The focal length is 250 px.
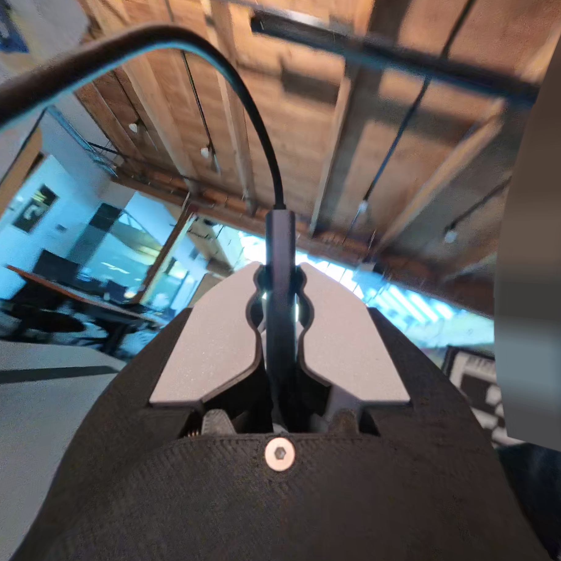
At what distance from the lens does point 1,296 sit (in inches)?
160.78

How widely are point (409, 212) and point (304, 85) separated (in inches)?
74.55

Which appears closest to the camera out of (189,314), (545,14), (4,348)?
(189,314)

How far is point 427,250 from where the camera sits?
13.490 ft

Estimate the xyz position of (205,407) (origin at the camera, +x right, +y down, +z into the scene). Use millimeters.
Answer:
(-19, 32, 62)

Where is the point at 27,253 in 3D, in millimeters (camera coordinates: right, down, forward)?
(-4266, -445, 4224)

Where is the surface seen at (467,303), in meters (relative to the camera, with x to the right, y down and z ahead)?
(3.318, 0.414, 4.346)

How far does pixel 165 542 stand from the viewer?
0.127 feet

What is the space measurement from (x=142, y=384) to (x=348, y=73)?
268.0 centimetres

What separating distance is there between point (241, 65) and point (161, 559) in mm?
3463

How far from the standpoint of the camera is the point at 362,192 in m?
3.55

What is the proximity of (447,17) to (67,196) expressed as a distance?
5720 millimetres

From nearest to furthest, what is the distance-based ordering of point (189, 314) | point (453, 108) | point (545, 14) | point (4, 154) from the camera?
1. point (189, 314)
2. point (4, 154)
3. point (545, 14)
4. point (453, 108)

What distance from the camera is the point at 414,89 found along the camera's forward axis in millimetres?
2202

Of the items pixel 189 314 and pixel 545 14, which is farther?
pixel 545 14

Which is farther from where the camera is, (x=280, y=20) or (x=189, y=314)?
(x=280, y=20)

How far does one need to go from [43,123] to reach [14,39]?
16.964ft

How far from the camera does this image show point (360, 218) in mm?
4095

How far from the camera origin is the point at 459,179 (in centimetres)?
277.8

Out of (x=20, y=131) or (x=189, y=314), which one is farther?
(x=20, y=131)

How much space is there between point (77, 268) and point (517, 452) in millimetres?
3574

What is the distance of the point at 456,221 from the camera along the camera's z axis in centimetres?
325.9

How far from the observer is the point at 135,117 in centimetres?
402.2
